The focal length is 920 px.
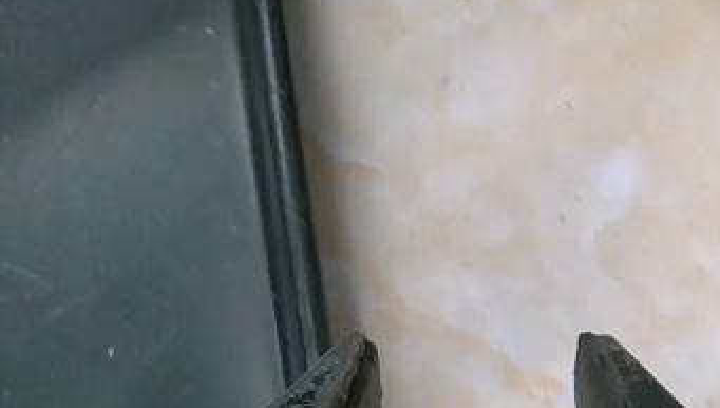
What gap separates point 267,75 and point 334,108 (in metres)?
0.018

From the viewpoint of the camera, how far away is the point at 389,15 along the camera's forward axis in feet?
0.767

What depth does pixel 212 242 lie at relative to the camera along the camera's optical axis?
233 mm

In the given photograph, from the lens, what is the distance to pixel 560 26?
0.752 feet

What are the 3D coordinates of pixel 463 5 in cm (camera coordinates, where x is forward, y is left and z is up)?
(23.2, -2.7, 5.0)

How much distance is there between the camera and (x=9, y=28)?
24.3cm

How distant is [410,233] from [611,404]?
123 mm

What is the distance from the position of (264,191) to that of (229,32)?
41 mm

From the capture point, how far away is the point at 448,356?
225 millimetres

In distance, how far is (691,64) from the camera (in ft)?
0.737

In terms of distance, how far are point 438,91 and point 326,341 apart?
68 mm

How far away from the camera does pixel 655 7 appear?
0.745ft

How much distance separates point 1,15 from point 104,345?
86mm

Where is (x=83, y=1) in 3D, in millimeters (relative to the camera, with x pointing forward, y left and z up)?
(242, 67, 50)

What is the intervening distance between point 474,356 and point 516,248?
0.094ft

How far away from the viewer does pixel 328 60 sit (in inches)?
9.23

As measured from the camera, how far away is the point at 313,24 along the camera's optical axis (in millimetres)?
236

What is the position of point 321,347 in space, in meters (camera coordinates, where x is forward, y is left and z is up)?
(0.223, 0.008, -0.035)
